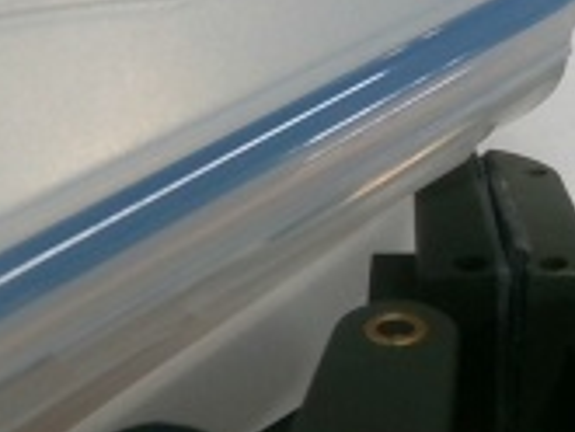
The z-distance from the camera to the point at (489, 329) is 3 in.
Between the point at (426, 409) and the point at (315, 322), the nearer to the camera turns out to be the point at (426, 409).
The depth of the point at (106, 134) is 5 in.
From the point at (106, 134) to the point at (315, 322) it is 2 in.
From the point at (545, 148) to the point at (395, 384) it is 4 in.
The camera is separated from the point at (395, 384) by 3 in.
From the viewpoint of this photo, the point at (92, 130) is 5 in away.
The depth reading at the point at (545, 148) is 6 in.
